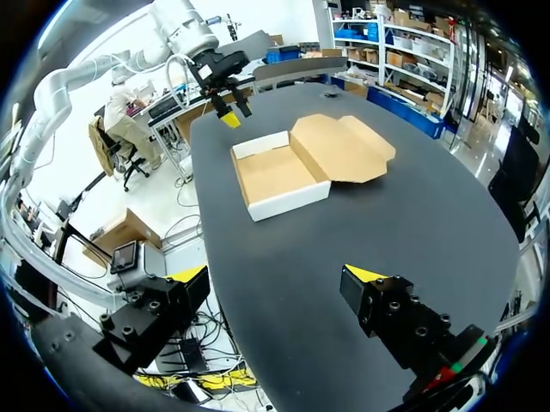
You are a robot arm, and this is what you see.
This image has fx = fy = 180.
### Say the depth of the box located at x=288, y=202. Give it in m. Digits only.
0.295

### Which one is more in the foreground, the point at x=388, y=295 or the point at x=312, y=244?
point at x=388, y=295

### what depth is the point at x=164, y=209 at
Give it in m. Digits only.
1.469

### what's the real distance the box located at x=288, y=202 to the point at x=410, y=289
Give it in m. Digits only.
0.242

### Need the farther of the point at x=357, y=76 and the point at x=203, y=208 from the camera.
point at x=357, y=76

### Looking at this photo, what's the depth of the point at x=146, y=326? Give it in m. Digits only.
0.041

